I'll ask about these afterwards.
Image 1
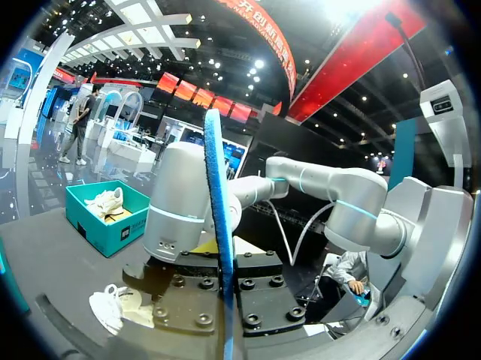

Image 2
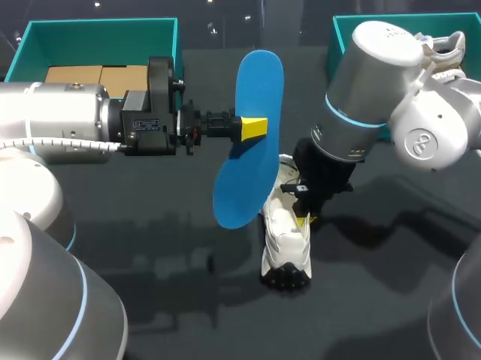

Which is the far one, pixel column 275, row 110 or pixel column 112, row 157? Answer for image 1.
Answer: pixel column 275, row 110
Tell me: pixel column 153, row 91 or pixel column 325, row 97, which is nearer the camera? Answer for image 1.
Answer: pixel column 325, row 97
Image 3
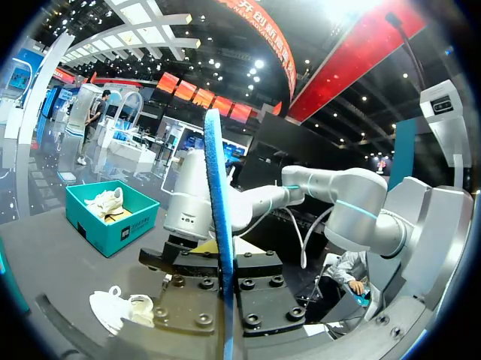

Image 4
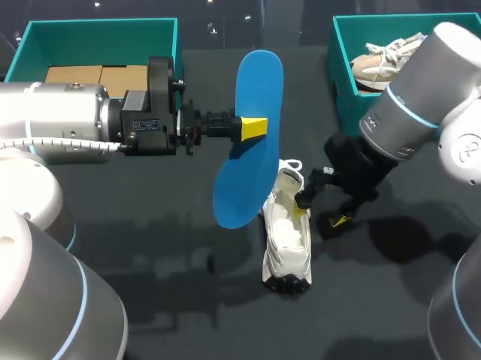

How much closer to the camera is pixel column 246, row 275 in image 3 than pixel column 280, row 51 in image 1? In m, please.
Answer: 3.22
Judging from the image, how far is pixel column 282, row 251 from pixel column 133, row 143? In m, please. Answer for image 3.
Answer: 5.21
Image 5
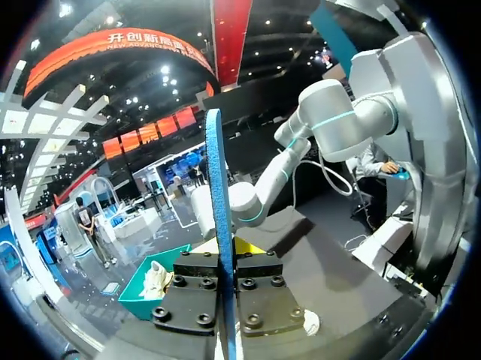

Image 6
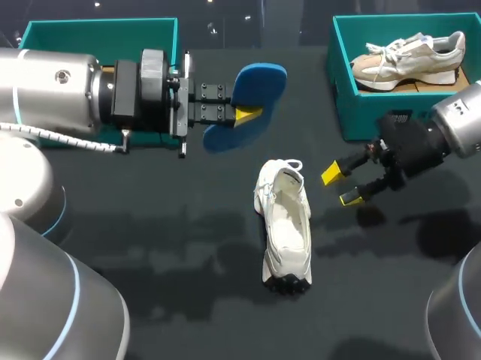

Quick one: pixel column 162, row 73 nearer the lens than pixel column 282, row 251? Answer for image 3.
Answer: no
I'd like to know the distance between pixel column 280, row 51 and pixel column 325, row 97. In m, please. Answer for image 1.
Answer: 1.98
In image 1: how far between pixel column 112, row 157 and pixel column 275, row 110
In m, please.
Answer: 6.21
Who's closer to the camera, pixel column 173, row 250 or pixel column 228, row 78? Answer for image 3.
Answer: pixel column 173, row 250
